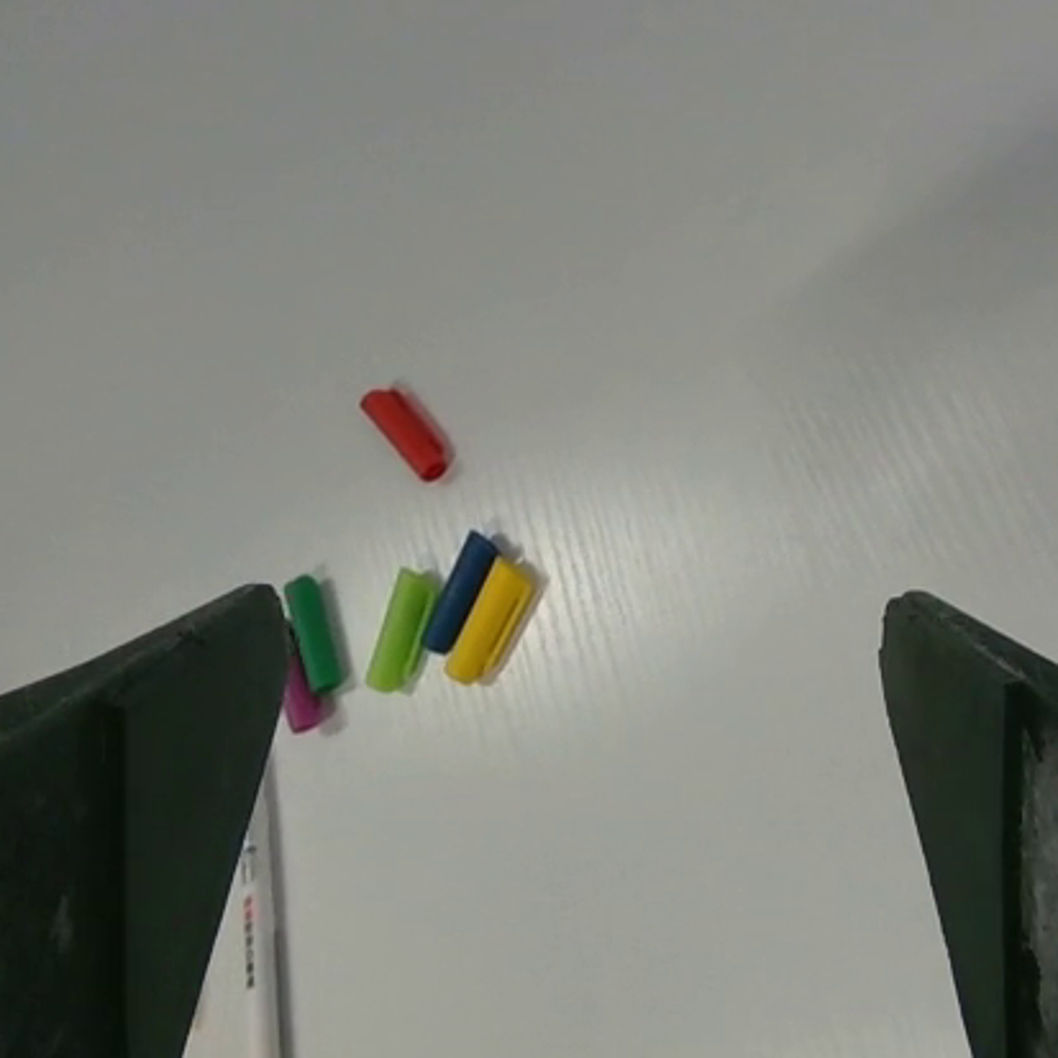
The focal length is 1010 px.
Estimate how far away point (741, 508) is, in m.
0.298
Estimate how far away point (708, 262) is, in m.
0.316
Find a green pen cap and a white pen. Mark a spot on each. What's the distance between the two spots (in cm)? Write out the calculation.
Green pen cap: pixel (411, 605), depth ≈ 33.9 cm
White pen: pixel (262, 908), depth ≈ 35.2 cm
Gap in the image plane ≈ 12.2 cm
Depth gap = 35.2 - 33.9 = 1.3 cm
Straight-line distance = √(gap in the image plane² + depth gap²) = √(12.2² + 1.3²) = 12.3 cm
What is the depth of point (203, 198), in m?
0.436
